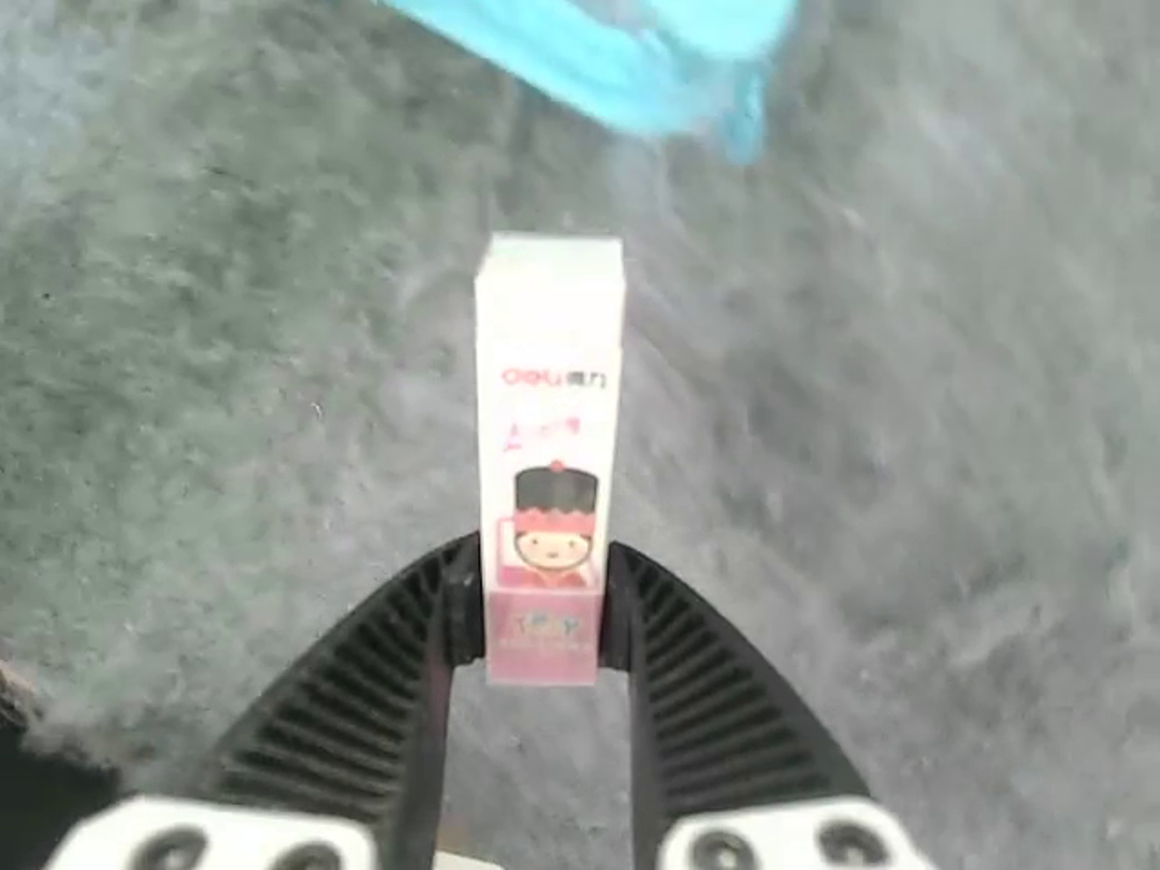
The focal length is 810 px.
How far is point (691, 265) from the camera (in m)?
0.231
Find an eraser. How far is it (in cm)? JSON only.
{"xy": [548, 401], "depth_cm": 10.5}
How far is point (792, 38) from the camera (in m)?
0.224
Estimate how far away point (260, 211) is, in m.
0.220
